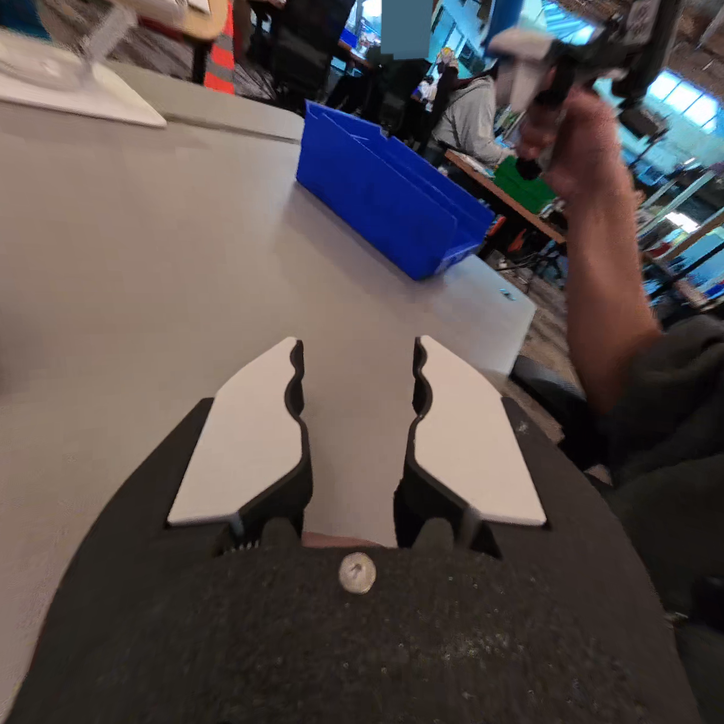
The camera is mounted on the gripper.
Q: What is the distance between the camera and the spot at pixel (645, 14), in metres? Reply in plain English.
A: The distance between the lens and the spot at pixel (645, 14) is 0.289 m.
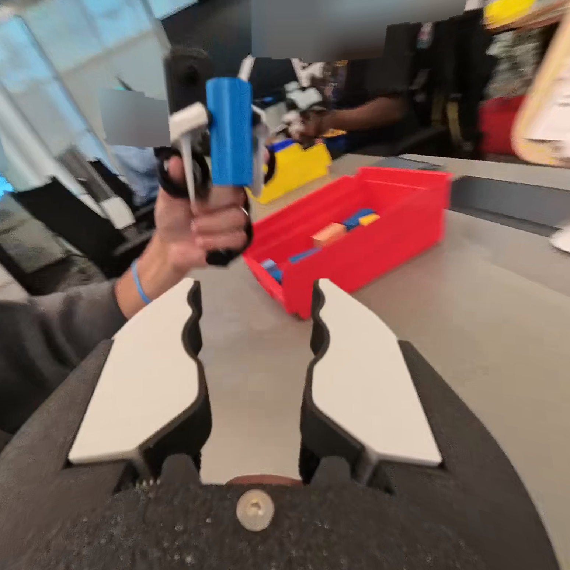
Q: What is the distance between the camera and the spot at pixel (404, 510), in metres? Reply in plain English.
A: The distance between the lens and the spot at pixel (404, 510) is 0.049 m.
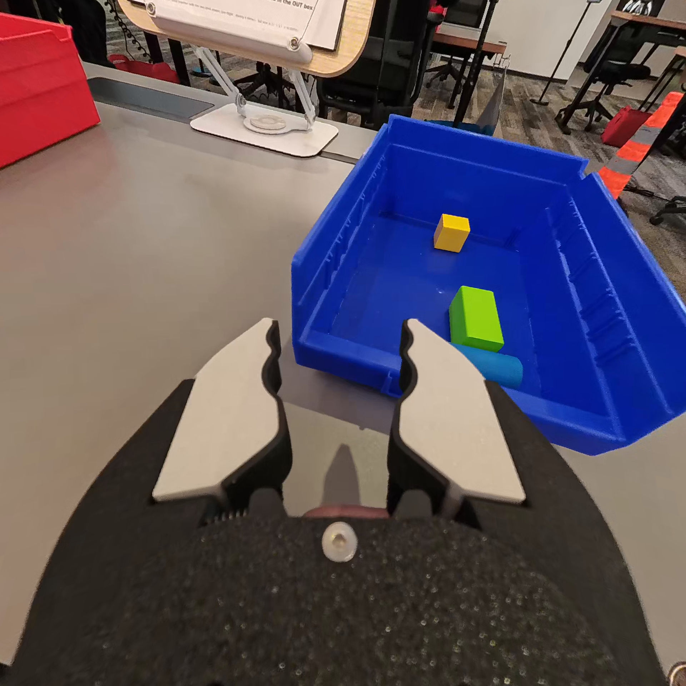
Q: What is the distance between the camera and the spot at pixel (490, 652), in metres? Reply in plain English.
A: The distance between the lens and the spot at pixel (490, 652) is 0.038 m.
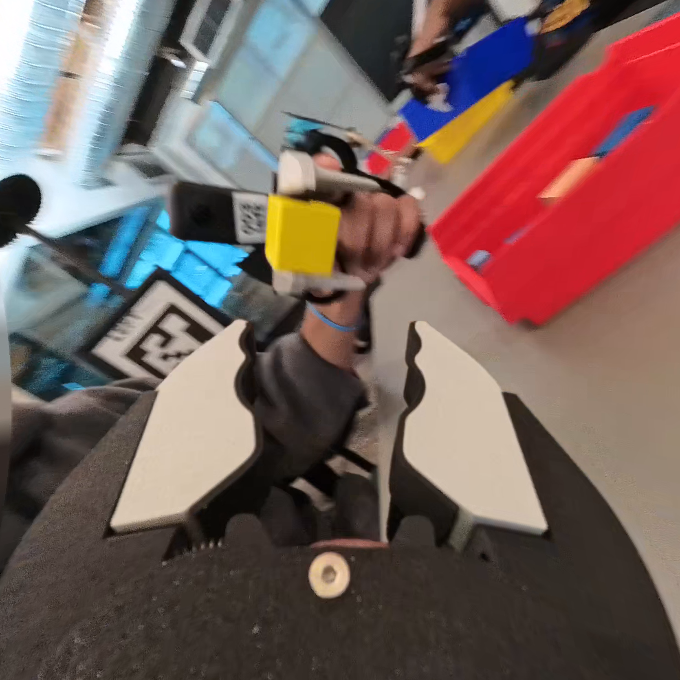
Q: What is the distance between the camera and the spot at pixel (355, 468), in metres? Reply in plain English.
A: The distance between the lens and the spot at pixel (355, 468) is 0.960 m.
